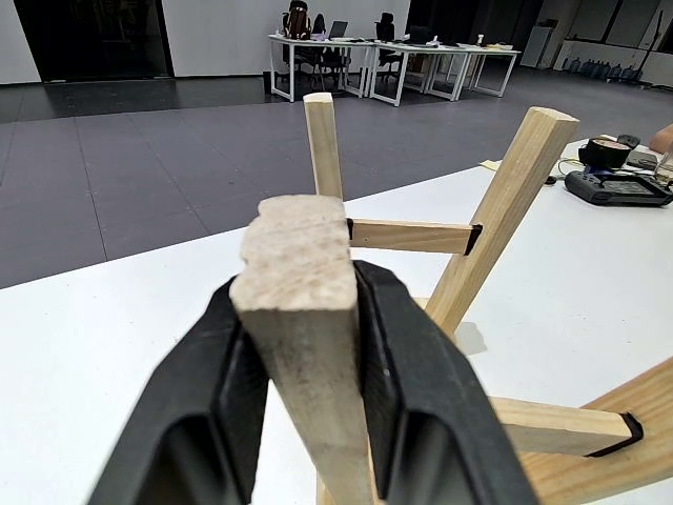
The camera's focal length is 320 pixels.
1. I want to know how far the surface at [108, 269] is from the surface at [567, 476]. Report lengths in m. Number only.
0.487
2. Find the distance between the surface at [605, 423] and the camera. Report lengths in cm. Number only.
13.8
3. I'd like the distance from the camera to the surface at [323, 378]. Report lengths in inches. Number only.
3.0
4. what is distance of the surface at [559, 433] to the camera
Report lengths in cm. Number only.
13.6
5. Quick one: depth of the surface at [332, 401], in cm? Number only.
8.3
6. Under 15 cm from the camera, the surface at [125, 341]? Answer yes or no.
No.
